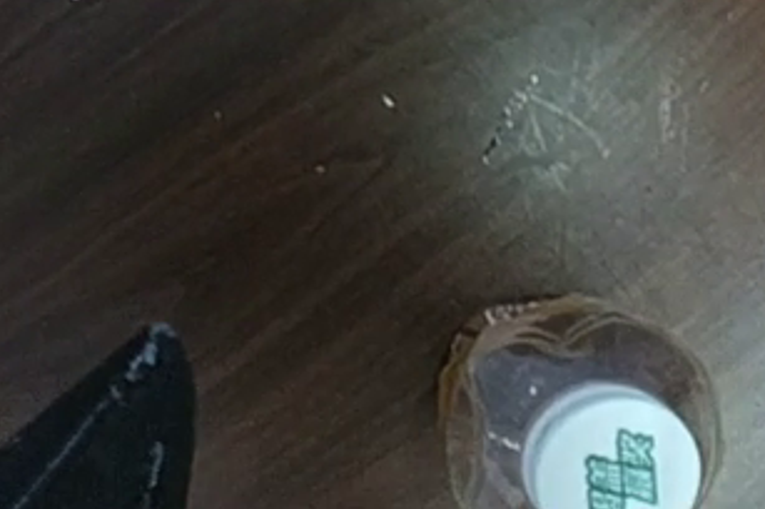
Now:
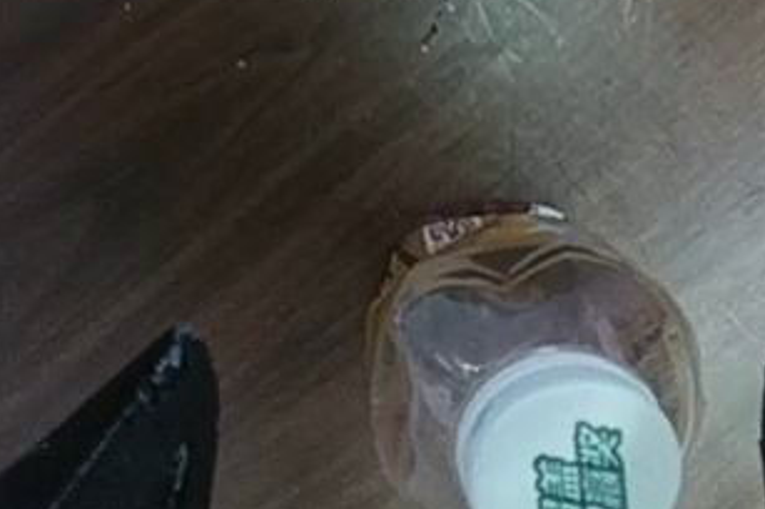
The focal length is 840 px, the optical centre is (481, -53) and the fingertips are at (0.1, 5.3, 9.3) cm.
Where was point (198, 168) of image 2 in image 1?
[278, 260]
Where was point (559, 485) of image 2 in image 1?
[604, 479]
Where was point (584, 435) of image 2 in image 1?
[624, 440]
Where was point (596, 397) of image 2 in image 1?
[634, 412]
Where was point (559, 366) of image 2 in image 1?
[604, 392]
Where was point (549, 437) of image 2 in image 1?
[596, 443]
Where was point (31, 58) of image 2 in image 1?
[125, 156]
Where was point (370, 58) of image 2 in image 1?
[435, 167]
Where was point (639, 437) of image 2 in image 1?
[668, 445]
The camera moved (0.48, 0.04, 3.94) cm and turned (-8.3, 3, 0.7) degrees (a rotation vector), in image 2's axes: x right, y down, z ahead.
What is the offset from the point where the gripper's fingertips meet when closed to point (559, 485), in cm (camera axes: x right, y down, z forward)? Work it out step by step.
Same point in image 1: (604, 479)
Lens distortion: too large to triangulate
Estimated depth ≈ 9.4 cm
Right of the camera ≈ 1.0 cm
Down from the camera ≈ 7.0 cm
Offset = (right, down, depth) - fingertips = (1.0, 7.0, 9.4) - (0.1, 5.3, 9.3) = (0.9, 1.7, 0.1) cm
Between the fingers? maybe
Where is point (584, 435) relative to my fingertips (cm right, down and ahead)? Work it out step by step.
Same point in image 1: (624, 440)
Lens distortion: too large to triangulate
Estimated depth ≈ 9.7 cm
Right of the camera ≈ 1.3 cm
Down from the camera ≈ 6.4 cm
Offset = (right, down, depth) - fingertips = (1.3, 6.4, 9.7) - (0.1, 5.3, 9.3) = (1.2, 1.1, 0.4) cm
Between the fingers? maybe
